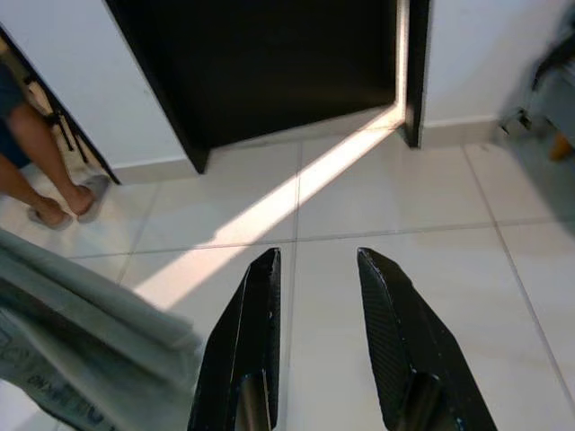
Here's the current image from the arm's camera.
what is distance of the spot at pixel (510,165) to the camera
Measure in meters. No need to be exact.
1.1
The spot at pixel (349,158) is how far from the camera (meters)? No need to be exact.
1.3
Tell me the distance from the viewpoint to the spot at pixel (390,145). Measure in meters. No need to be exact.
1.3
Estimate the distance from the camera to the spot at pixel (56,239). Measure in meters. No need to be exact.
1.3
